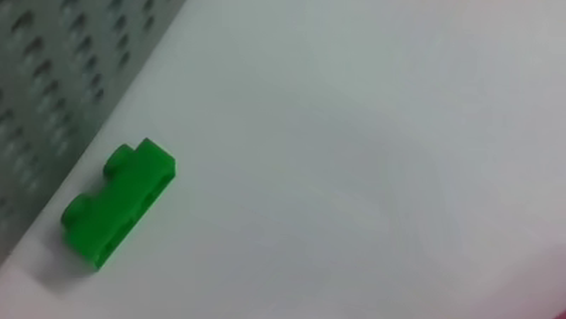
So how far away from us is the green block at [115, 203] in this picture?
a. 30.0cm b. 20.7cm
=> b. 20.7cm
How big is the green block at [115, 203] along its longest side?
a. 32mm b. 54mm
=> a. 32mm
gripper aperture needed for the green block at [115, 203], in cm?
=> 1.3cm.
